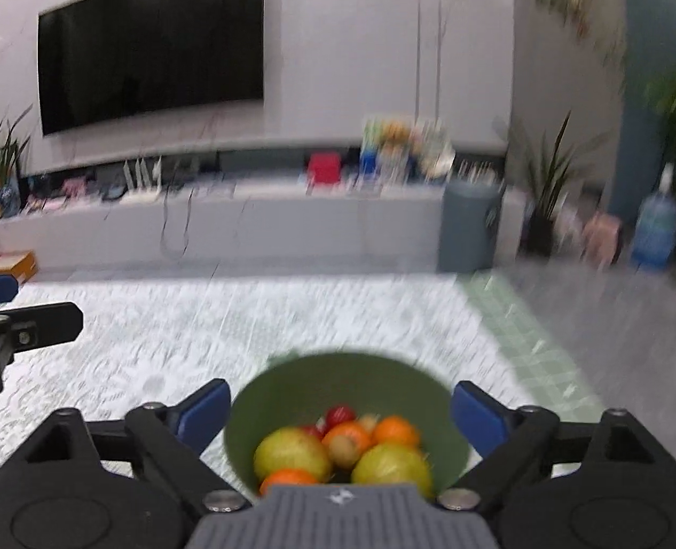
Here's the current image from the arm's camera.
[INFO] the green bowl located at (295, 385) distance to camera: 37.7 cm
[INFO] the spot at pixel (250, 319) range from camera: 59.2 cm
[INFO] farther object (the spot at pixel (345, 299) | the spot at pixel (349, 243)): The spot at pixel (349, 243)
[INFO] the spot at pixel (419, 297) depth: 65.2 cm
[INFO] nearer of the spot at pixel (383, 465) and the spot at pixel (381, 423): The spot at pixel (383, 465)
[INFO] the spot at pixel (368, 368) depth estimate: 38.6 cm
